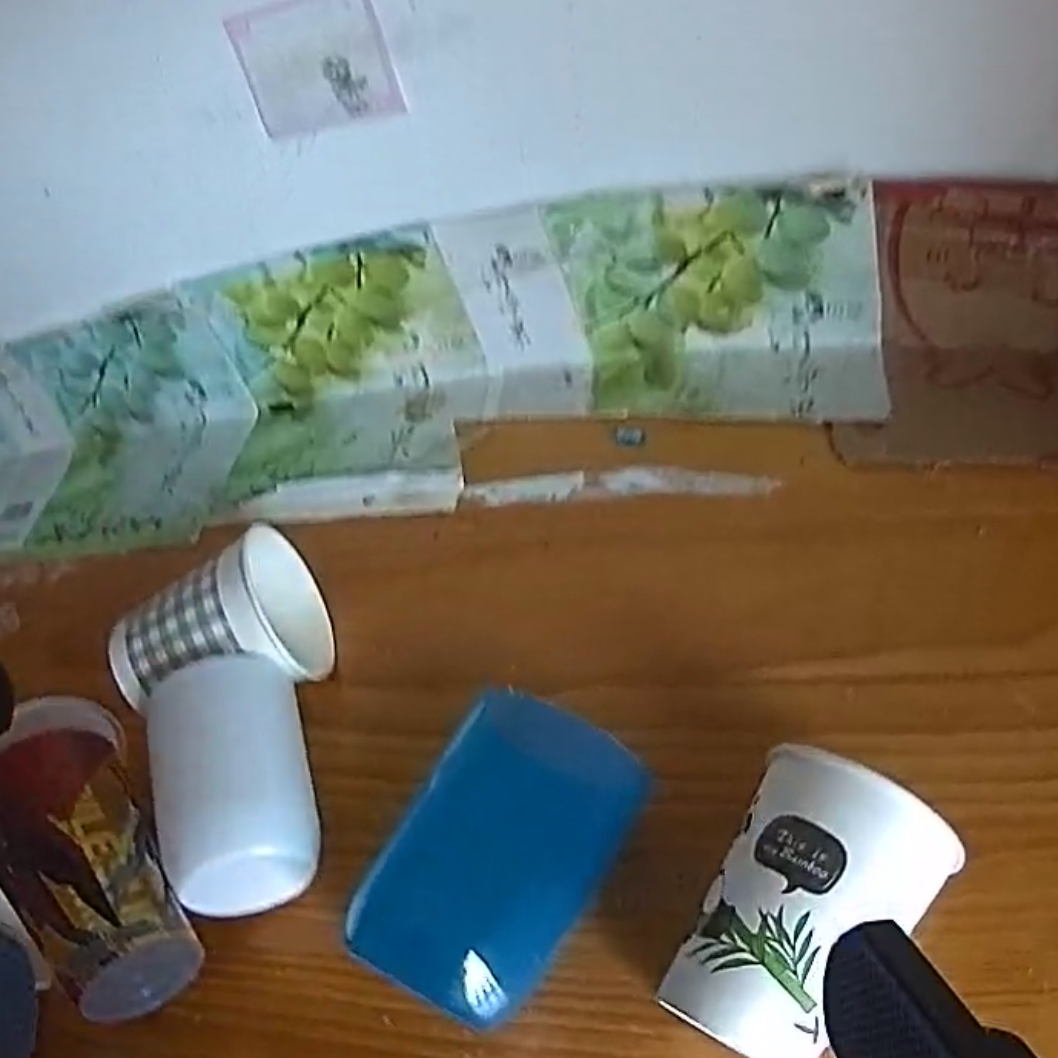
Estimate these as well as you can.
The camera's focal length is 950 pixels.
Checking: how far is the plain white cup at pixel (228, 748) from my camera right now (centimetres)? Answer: 35.3 cm
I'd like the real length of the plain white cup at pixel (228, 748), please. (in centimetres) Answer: 10.2 cm
